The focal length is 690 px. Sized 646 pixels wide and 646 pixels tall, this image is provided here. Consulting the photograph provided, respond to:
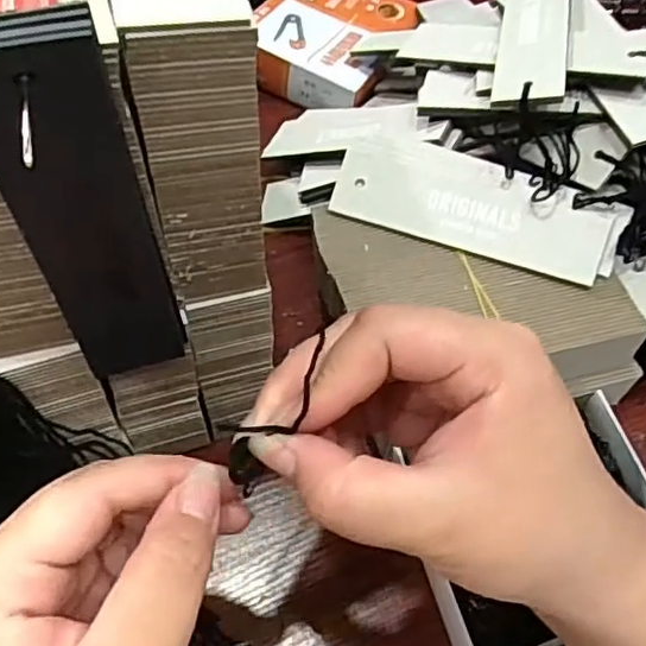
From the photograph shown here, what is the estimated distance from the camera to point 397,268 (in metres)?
0.32

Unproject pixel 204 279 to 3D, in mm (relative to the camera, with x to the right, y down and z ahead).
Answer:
(-41, -15, 244)

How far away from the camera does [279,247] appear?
1.330 feet

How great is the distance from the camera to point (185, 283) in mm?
243

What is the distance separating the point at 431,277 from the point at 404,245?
0.02 m

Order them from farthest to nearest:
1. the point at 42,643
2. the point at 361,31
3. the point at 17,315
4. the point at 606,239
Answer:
the point at 361,31 > the point at 606,239 > the point at 17,315 > the point at 42,643

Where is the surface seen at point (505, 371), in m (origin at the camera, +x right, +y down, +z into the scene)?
(0.050, 0.013, 0.188)

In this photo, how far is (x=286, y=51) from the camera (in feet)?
1.49

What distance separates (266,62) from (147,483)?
0.35m

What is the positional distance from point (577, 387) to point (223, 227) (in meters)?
0.19

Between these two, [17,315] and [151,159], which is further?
[17,315]

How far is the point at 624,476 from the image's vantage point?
315 mm

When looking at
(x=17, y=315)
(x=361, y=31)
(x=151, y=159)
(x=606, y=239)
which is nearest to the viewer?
(x=151, y=159)

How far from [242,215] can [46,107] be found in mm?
77

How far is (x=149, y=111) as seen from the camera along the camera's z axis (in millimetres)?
185

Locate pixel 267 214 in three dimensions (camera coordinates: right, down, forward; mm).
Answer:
(-32, -64, 411)

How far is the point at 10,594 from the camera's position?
0.17 meters

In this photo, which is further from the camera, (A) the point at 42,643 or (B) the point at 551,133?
(B) the point at 551,133

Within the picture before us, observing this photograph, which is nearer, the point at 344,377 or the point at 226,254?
the point at 344,377

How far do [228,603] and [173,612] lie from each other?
0.447 feet

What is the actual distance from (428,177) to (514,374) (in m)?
0.16

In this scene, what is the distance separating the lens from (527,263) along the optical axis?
315 mm

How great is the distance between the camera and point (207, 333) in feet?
0.88
